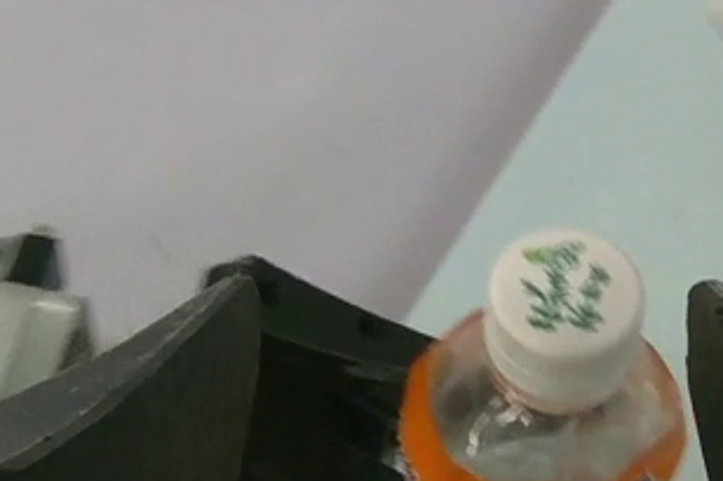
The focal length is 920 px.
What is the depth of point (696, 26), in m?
0.84
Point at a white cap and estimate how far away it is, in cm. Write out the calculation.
Pixel: (564, 322)
Opposite edges: (564, 231), (564, 409)
Span in the image = 409 - 231 = 178 px
Real span ≈ 3.6 cm
Distance from the camera = focal length * real span / span in the image = 920 * 3.6 / 178 = 18.6 cm
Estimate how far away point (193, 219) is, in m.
0.81
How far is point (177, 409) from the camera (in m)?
0.11
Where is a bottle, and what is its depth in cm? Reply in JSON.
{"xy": [543, 421], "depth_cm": 19.2}
